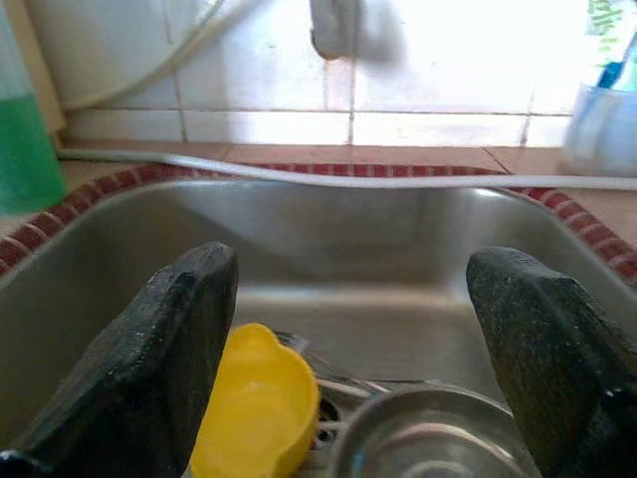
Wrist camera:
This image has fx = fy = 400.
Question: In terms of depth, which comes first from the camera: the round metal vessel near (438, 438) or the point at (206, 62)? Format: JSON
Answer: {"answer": "round metal vessel near (438, 438)"}

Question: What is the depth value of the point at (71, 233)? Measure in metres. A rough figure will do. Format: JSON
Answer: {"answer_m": 0.30}

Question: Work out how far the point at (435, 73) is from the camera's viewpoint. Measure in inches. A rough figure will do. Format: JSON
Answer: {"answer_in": 16}

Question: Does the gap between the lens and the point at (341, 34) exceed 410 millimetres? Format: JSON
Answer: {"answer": false}

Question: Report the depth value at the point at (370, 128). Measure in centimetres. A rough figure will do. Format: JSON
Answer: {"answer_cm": 43}

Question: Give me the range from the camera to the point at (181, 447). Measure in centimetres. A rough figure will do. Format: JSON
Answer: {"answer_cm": 7}

